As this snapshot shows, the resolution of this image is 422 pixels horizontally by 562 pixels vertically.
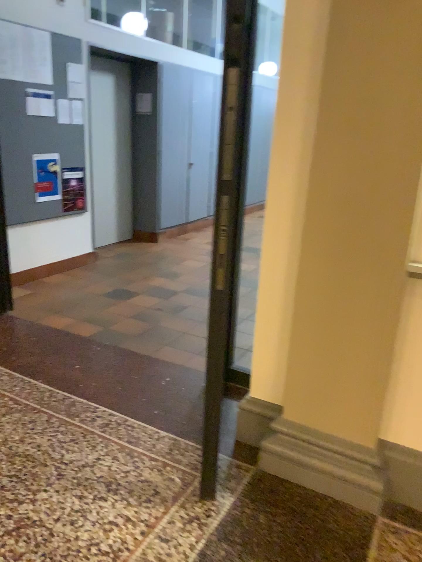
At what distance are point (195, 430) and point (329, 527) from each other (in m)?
0.75

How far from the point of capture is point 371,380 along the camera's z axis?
1.82 m

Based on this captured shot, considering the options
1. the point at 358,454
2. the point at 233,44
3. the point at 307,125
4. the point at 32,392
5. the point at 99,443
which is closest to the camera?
the point at 233,44

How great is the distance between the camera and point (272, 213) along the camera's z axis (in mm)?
1923

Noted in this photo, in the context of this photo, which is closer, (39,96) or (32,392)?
(32,392)

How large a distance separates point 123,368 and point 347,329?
1500mm

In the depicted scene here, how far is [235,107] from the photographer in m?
1.65

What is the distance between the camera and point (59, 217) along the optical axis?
459 centimetres

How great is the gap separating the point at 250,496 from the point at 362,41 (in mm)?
1731

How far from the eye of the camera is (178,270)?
15.8 ft

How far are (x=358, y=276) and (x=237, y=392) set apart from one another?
116 cm

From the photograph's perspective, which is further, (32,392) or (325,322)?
(32,392)

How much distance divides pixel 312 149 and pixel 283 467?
52.0 inches

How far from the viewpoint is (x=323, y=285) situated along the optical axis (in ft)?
5.96

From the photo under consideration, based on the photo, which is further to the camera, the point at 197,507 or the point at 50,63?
the point at 50,63

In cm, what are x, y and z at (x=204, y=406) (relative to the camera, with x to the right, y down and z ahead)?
(-3, 67, 238)

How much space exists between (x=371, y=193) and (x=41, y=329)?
2.51m

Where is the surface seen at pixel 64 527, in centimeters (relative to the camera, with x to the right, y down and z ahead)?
(-53, 91, 169)

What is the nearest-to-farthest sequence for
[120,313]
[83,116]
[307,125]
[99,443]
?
[307,125] → [99,443] → [120,313] → [83,116]

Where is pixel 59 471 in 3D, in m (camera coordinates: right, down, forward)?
(-0.63, 0.83, 1.96)

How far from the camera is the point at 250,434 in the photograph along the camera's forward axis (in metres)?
2.10

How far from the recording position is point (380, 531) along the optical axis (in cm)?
174

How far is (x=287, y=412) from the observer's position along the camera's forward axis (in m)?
2.02
